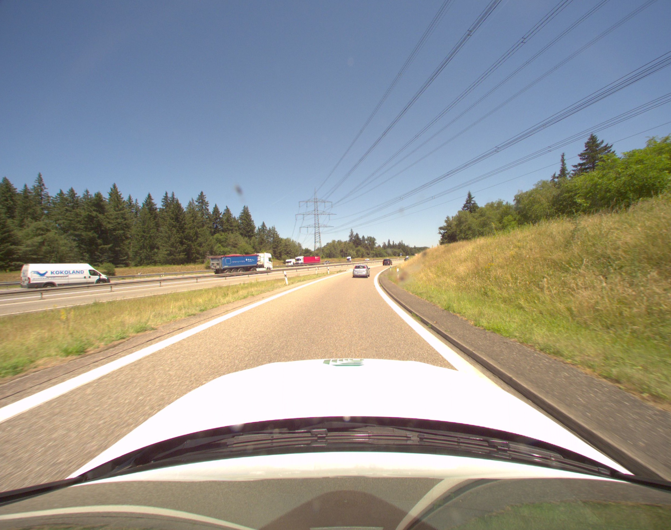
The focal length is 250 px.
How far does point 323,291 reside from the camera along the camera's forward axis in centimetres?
1513

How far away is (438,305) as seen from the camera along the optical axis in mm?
8530

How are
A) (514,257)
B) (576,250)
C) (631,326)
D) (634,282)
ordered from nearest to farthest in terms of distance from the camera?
(631,326)
(634,282)
(576,250)
(514,257)

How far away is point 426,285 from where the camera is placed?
13.6 metres

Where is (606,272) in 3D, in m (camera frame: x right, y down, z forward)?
(7.11, 0.23, 6.71)

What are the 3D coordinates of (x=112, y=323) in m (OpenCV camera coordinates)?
(-5.95, 1.56, 6.56)

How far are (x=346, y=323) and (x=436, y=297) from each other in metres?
4.78

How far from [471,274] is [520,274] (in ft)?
9.85

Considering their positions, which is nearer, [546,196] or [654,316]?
[654,316]

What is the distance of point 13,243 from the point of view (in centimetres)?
6548

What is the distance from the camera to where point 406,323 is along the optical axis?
6811 millimetres

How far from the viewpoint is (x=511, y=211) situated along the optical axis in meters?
62.2

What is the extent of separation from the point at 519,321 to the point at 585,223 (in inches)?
270

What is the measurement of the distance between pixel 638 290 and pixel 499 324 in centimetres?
334

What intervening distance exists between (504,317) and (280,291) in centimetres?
1156

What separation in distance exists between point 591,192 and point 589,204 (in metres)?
0.85

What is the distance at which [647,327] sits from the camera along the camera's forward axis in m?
4.24

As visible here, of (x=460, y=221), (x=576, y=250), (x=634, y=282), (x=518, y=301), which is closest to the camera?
(x=634, y=282)

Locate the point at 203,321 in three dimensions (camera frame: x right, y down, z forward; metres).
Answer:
(-3.65, 1.54, 6.71)

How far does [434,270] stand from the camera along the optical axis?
19.6 metres

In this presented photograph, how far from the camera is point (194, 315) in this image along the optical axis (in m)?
7.84

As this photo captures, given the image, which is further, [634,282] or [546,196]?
[546,196]

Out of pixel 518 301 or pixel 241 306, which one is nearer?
pixel 518 301
